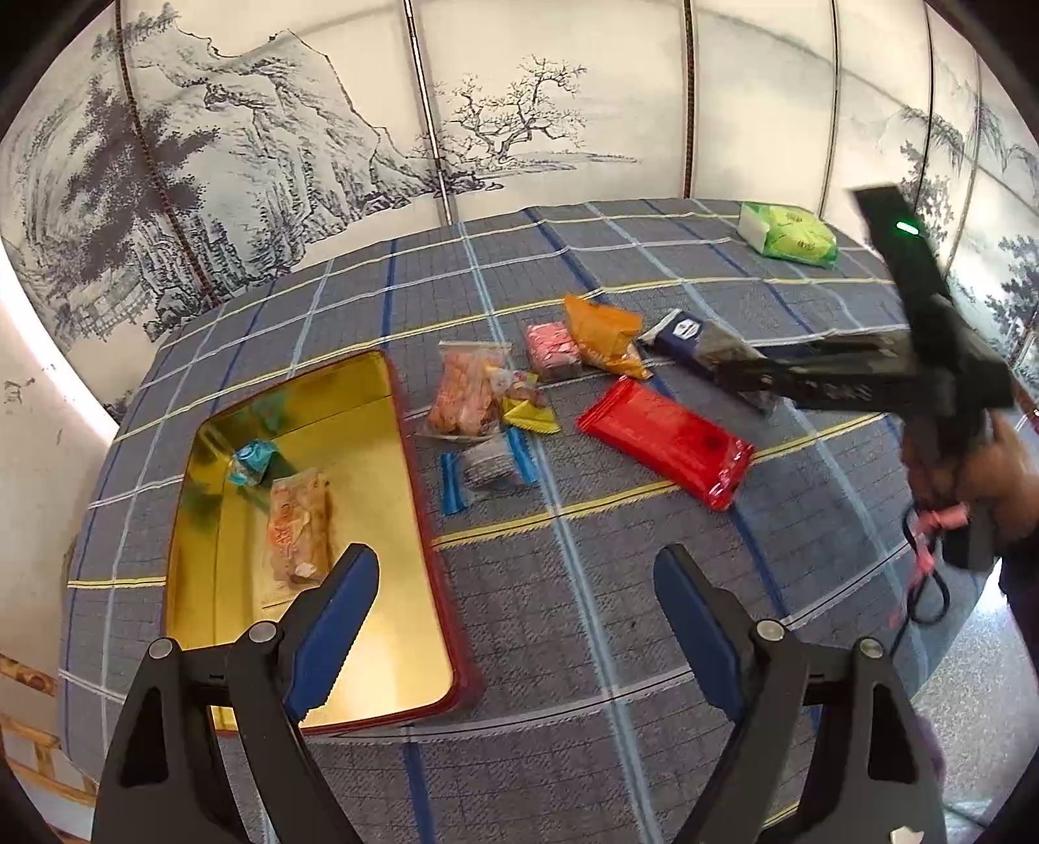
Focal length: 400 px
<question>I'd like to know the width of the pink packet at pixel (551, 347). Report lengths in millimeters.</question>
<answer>About 36 millimeters, judging by the image.</answer>
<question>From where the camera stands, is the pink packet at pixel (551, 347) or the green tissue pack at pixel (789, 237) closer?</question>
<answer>Should be the pink packet.</answer>
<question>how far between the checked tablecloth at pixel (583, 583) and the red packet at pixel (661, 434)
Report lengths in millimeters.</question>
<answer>They're about 107 millimeters apart.</answer>
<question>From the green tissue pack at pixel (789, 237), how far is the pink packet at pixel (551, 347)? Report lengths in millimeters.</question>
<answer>Approximately 408 millimeters.</answer>
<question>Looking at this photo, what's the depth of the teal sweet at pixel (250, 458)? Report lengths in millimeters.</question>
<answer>Its depth is about 251 millimeters.</answer>
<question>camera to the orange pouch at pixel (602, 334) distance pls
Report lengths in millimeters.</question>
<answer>That's 279 millimeters.</answer>
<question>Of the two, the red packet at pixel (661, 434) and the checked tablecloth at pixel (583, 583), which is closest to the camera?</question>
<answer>The checked tablecloth is closest.</answer>
